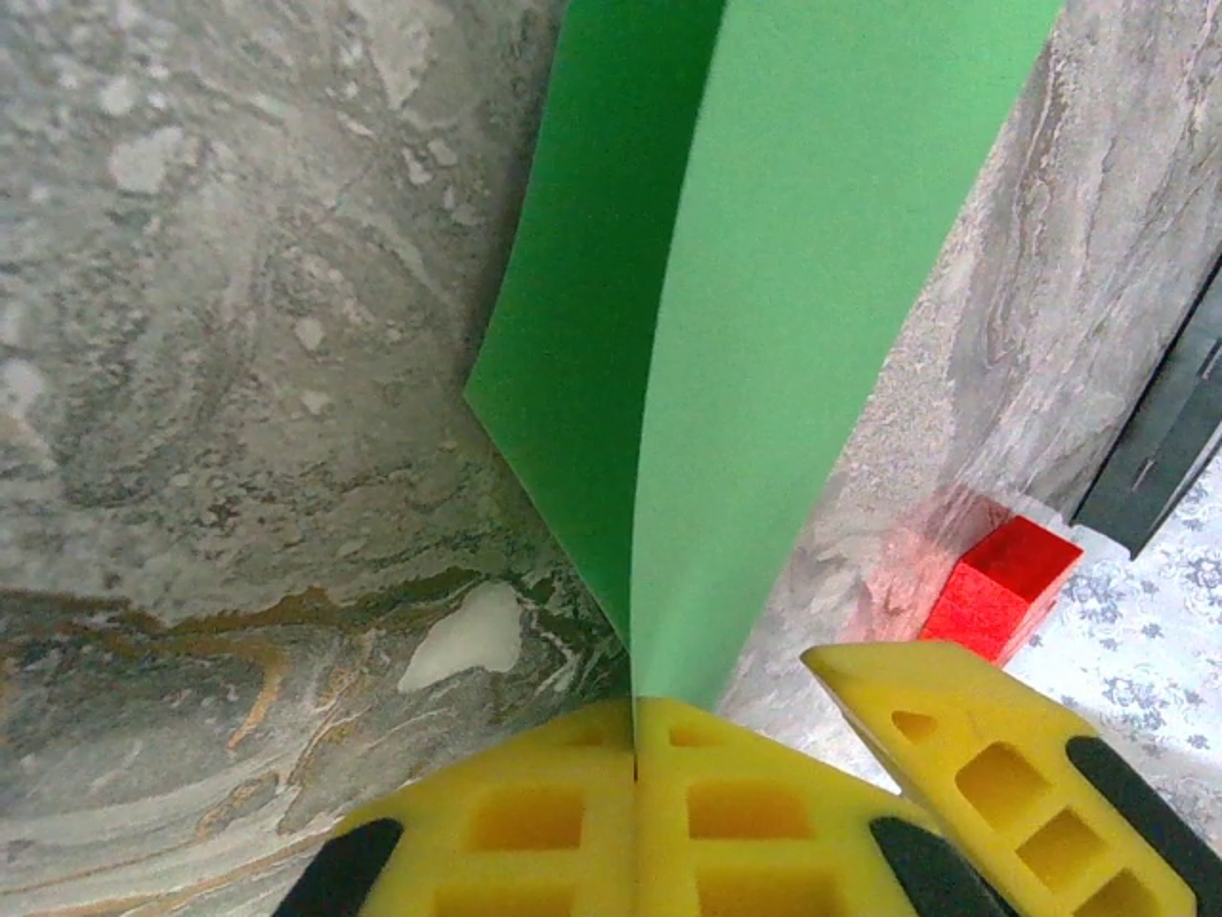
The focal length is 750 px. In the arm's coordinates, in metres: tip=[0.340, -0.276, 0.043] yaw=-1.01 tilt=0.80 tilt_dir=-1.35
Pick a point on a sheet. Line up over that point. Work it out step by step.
Sheet: at (764, 287)
Spot straight below the gripper: (502, 620)
Offset right in the image: about 0.020 m
Offset up in the image: about 0.053 m
Image right, in the arm's axes = (cos(yaw), sin(yaw)) = (cos(-1.01), sin(-1.01)) = (0.532, -0.847)
Image up, in the arm's axes = (-sin(yaw), cos(yaw)) = (0.847, 0.532)
Move = offset right * image right + offset up * image up = 0.020 * (0.532, -0.847) + 0.053 * (0.847, 0.532) = (0.056, 0.011) m
Target = tip + move = (0.340, -0.276) + (0.056, 0.011) = (0.396, -0.265) m
Distance to move = sqrt(0.056^2 + 0.011^2) = 0.057 m
Lined up already (within 0.02 m)? 0.057 >= 0.02, so no
